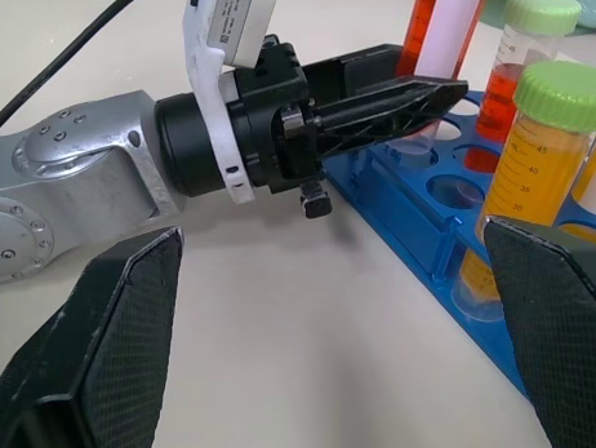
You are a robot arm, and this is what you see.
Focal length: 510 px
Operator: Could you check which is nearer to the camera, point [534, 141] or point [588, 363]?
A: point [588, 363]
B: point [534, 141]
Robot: A
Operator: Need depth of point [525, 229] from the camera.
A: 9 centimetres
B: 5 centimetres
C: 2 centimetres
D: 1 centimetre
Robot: A
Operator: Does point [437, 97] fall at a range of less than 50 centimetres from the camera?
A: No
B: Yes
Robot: B
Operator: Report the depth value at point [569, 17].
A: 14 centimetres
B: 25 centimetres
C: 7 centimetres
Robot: B
